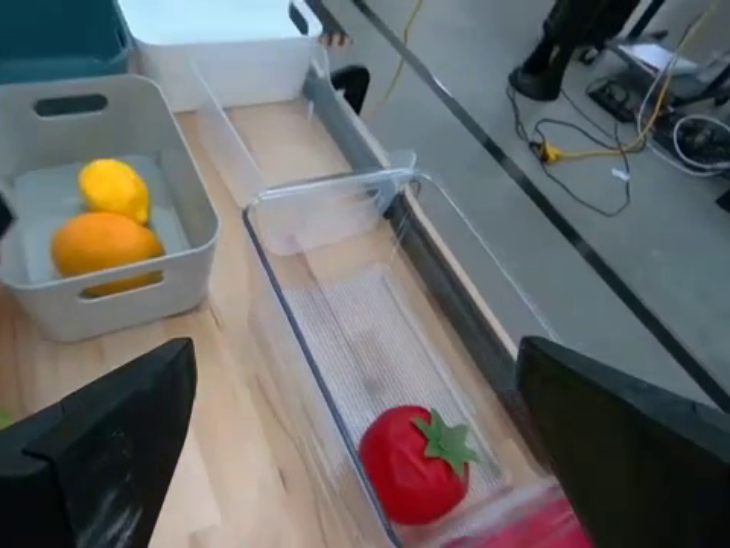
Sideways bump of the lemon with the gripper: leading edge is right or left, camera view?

left

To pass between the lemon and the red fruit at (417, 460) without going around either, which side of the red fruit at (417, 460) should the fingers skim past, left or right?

left

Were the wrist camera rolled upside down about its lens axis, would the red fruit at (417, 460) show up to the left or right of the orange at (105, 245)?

left

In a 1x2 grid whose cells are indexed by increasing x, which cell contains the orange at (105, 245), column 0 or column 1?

column 0

